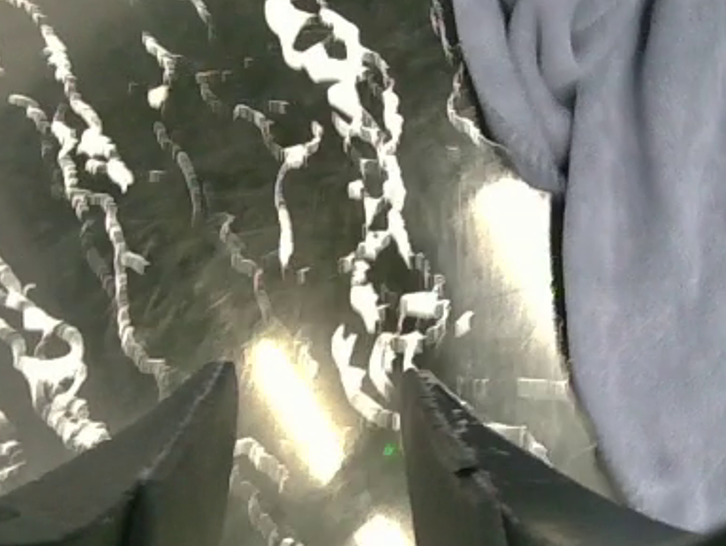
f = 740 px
[request] Kindly provide the distance between the spot at pixel (x=592, y=169) and the spot at pixel (x=486, y=112). (Unit: millimetres)
[reply] approx. 41 mm
[request] Measure the straight-line distance from the spot at pixel (x=554, y=421) to the spot at pixel (x=435, y=353). (Unit: millimetres)
[reply] approx. 49 mm
[request] Could you check if the spot at pixel (x=287, y=507) is closer to the camera than 400 mm? (yes/no)
[reply] yes
[request] Would you say the spot at pixel (x=554, y=421) lies more than 160 mm from where the camera is? (yes/no)
[reply] yes
[request] How distant is the spot at pixel (x=507, y=497) from the spot at pixel (x=399, y=50) (millimetres)?
[reply] approx. 212 mm
[request] Of the spot at pixel (x=507, y=497) and the spot at pixel (x=399, y=50), which is a longer way from the camera?
[reply] the spot at pixel (x=399, y=50)
